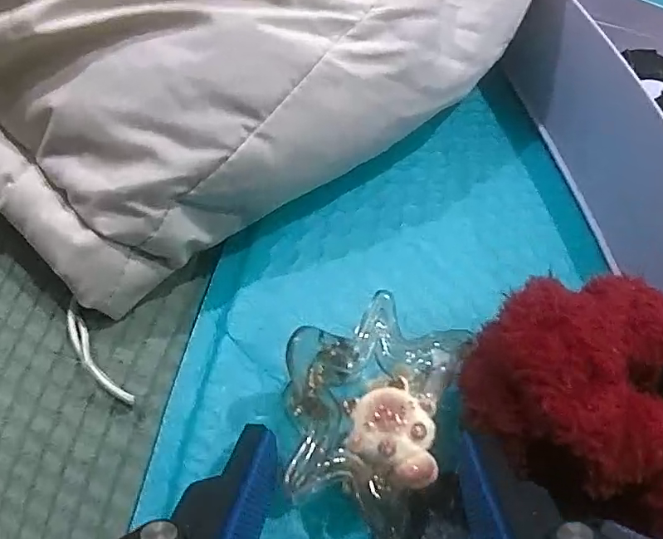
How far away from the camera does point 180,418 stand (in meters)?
0.13

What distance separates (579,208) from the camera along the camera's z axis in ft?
0.66

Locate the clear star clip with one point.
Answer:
(368, 419)

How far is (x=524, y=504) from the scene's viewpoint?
0.274 feet

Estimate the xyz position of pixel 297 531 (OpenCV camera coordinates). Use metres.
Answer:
(-0.010, 0.068, 0.122)

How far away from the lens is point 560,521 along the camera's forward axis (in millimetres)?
78

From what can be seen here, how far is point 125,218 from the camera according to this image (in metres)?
0.13

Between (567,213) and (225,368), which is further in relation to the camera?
(567,213)

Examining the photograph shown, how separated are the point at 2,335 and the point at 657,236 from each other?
0.765 ft

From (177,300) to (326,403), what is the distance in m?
0.07

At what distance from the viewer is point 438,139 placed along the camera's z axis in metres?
0.20

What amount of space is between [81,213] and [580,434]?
0.14m

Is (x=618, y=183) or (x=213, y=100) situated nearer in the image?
(x=213, y=100)

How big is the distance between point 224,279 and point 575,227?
0.466 feet

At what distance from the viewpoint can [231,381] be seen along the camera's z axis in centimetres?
13.9

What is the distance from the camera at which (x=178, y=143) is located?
0.421ft

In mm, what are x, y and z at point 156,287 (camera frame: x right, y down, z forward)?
(-56, 5, 157)

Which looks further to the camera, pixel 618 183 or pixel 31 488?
pixel 618 183
